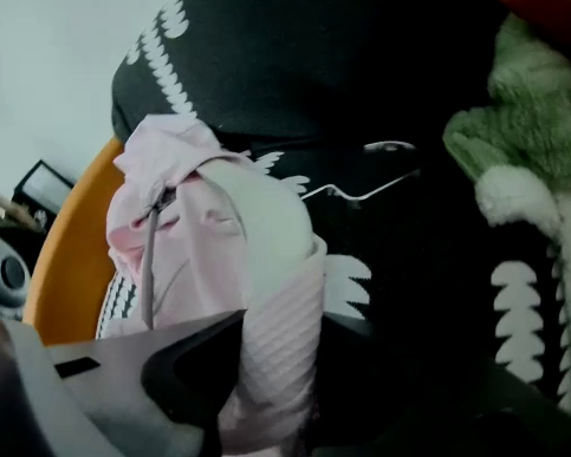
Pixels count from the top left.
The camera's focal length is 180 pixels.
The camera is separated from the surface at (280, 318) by 3.5 inches.
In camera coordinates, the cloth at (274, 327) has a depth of 3.5 inches.
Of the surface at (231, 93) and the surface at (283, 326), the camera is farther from the surface at (231, 93).
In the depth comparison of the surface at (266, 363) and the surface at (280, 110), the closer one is the surface at (266, 363).
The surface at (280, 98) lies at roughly 7.3 inches from the camera.
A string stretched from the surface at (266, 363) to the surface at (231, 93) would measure 11.2 inches.
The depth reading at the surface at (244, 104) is 8.1 inches.
